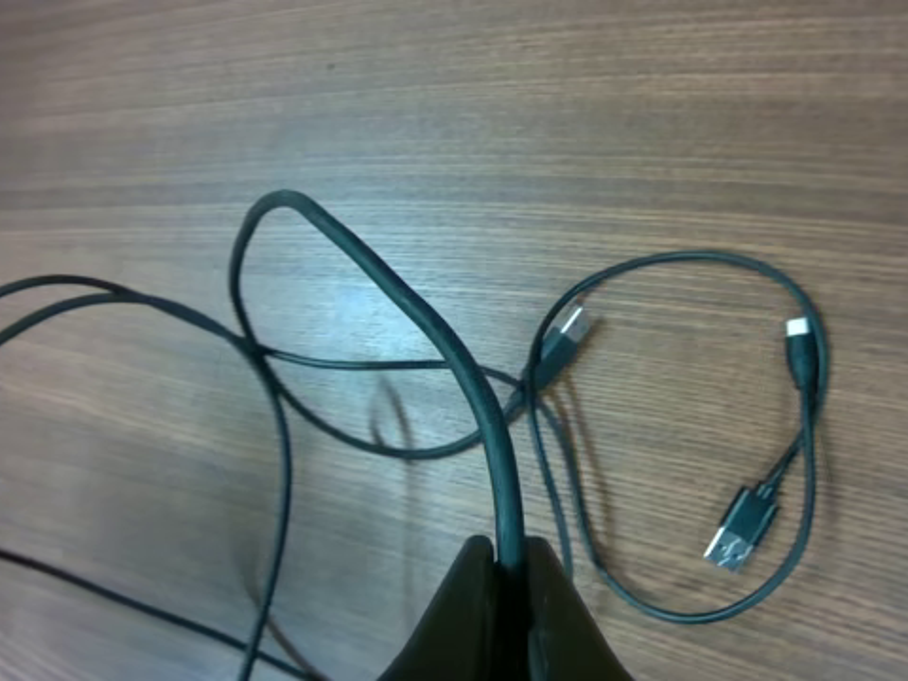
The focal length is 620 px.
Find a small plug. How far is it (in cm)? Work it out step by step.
Position in the image: (750, 517)
Edges: (717, 565), (768, 488)
Size in pixels = √((768 - 717)² + (565 - 488)²) = 92 px
Physical size ≈ 3.4 cm
Distance = focal length · physical size / size in pixels = 620 · 3.4 / 92 = 22.9 cm
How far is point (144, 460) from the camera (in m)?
0.327
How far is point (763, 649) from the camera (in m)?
0.215
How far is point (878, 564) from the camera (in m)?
0.209
